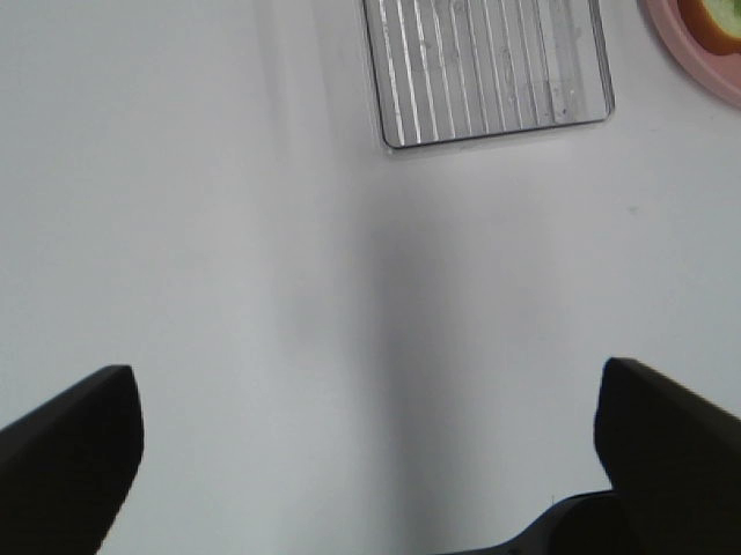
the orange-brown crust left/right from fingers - Right by 218 mm.
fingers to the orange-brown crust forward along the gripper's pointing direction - 275 mm.
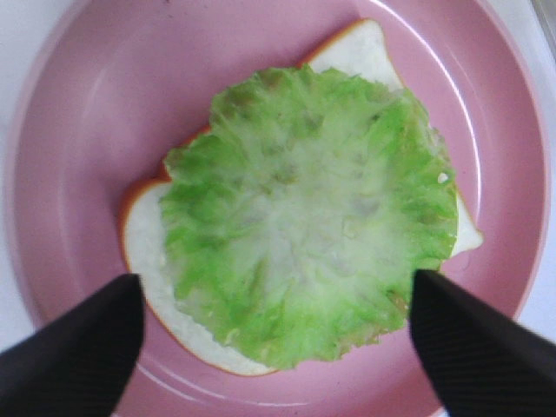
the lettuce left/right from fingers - Right by 12 mm.
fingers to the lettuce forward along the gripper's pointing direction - 48 mm.
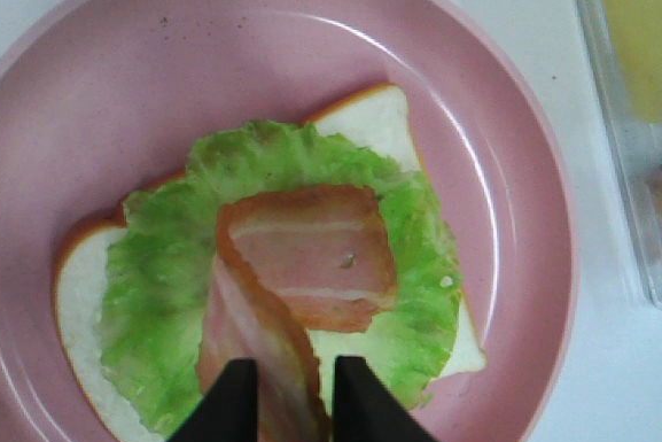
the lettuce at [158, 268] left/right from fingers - Left by 39 mm.
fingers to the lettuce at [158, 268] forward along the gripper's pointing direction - 56 mm.
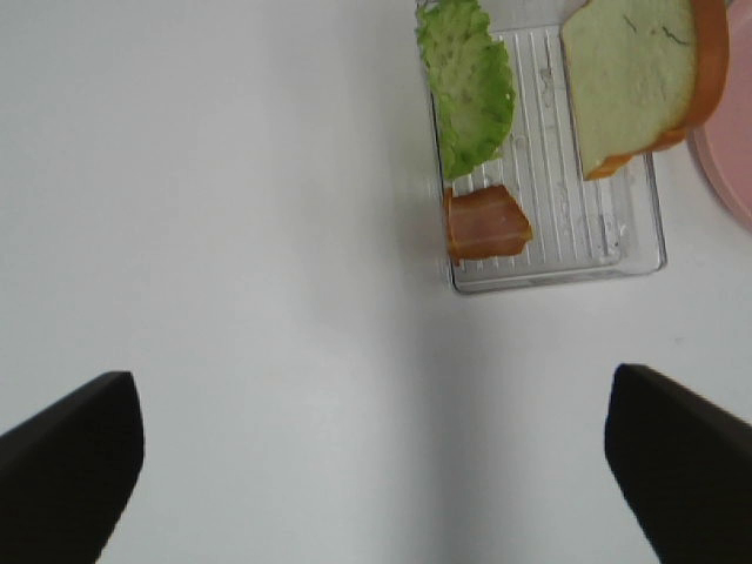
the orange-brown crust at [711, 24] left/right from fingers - Right by 160 mm.
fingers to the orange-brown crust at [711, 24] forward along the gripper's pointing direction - 189 mm.
